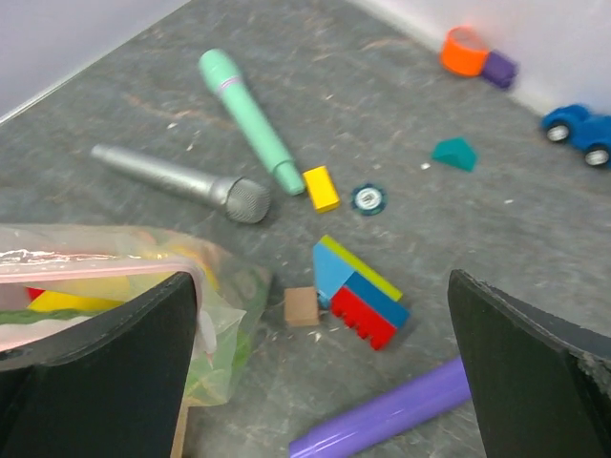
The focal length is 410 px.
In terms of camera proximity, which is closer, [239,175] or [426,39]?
[239,175]

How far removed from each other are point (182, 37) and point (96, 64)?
12.9cm

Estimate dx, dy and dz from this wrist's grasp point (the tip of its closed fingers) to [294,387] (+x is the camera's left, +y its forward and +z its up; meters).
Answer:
(0.019, 0.231, -0.129)

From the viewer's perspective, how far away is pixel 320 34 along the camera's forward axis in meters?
0.573

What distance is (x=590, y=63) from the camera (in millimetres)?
432

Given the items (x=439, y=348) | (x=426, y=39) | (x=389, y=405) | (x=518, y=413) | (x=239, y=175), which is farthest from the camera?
(x=426, y=39)

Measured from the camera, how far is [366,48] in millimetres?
549

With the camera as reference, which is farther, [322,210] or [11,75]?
[11,75]

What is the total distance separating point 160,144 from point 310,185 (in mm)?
212

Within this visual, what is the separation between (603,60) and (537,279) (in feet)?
0.828

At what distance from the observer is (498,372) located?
10.0 centimetres

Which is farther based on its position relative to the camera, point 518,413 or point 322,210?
point 322,210

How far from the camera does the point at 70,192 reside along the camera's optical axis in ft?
1.709

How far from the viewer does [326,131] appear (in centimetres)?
49.9

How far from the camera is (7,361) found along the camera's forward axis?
0.072m

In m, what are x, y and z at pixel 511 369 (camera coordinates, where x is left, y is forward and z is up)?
(-0.049, 0.094, -0.033)

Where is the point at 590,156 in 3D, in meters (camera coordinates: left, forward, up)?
(-0.307, 0.421, 0.078)

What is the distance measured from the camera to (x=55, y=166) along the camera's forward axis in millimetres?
543

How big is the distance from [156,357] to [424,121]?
449 mm

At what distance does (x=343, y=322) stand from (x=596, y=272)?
250mm

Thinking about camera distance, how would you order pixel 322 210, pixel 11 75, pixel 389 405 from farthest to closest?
pixel 11 75 > pixel 322 210 > pixel 389 405

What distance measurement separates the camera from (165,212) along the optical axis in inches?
19.11

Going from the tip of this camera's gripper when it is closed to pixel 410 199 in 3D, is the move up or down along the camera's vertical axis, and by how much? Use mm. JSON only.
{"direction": "up", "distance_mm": 49}

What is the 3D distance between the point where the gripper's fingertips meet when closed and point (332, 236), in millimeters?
290

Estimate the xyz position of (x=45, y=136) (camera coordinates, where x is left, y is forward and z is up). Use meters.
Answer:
(0.344, 0.569, 0.122)

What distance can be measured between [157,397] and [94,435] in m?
0.027

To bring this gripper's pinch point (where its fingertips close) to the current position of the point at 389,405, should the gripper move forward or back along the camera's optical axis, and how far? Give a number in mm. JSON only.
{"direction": "forward", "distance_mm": 187}
